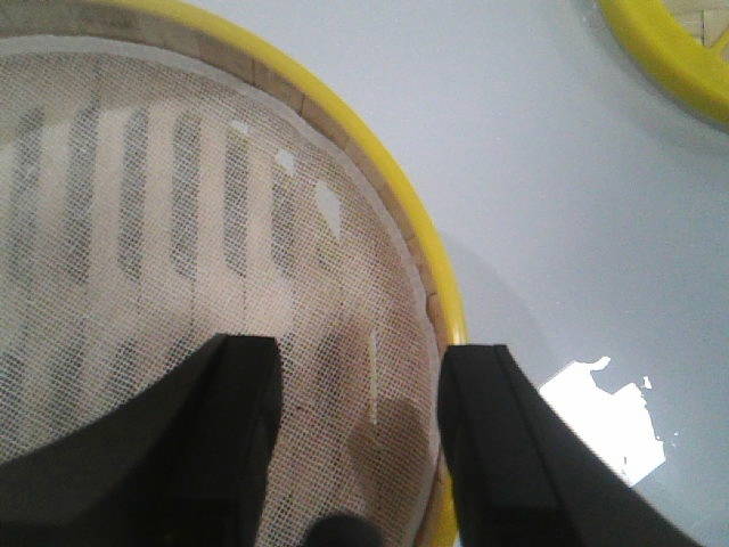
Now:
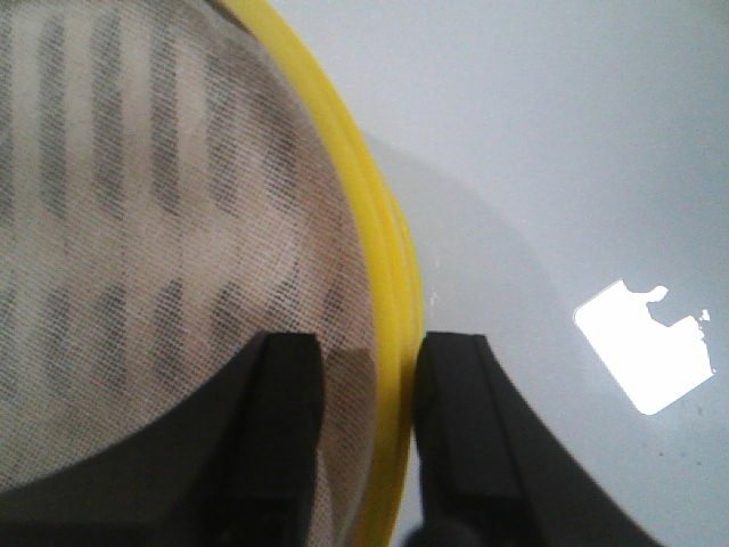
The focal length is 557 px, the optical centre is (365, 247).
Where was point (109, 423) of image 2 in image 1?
hidden
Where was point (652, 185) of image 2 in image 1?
[590, 265]
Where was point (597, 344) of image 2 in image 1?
hidden
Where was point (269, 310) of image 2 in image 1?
hidden
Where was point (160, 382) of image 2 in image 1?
hidden
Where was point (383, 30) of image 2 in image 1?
hidden
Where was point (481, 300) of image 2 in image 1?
hidden
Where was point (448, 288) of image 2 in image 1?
hidden
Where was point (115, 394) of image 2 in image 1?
hidden
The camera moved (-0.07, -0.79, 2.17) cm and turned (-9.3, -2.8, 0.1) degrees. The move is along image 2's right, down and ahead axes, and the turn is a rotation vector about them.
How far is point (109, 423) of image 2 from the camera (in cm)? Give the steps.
Match in image 1: hidden, so can't triangulate
Depth by eye ≈ 16.7 cm
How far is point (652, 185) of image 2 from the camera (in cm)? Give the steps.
Match in image 1: (590, 265)
Lens distortion: small
Without the rotation = (590, 265) rotated by (9.3, 2.8, -0.1) degrees = (624, 173)
Parallax in x = 624 - 652 = -28 px
Pixels from centre = 624 - 365 = 259 px
Depth = (focal length × move right - pixels from centre × move ahead) / parallax = (557 × (-0.07) - 259 × 2.17) / (-28) = (-38.99 - 562.03) / (-28) = -601.02 / (-28) = 21.5 cm
